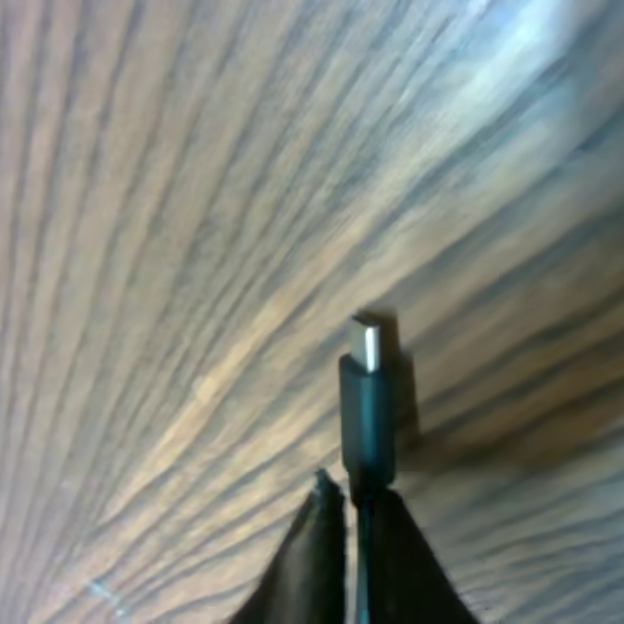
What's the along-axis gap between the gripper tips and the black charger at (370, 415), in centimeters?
0.7
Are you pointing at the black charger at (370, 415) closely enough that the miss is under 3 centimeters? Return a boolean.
true
